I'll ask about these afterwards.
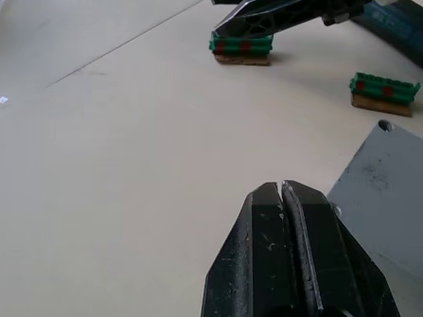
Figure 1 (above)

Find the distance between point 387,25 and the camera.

29.8 cm

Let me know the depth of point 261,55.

28.4 cm

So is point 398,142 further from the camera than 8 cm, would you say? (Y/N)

Y

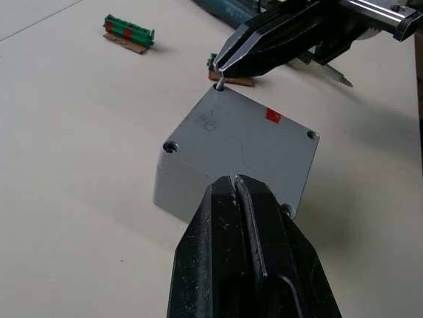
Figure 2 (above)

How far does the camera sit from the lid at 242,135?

16.9 cm

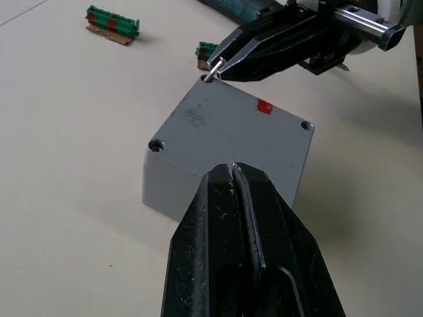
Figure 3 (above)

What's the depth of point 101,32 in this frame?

27.4 cm

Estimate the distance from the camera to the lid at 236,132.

16.5 cm

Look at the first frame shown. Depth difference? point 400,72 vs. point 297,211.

21.6 cm

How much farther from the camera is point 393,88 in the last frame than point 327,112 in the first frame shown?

8.3 cm

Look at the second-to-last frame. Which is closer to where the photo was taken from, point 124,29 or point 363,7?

point 363,7

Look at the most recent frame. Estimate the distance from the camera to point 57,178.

18.6 cm

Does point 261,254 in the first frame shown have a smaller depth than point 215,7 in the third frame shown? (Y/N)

Y

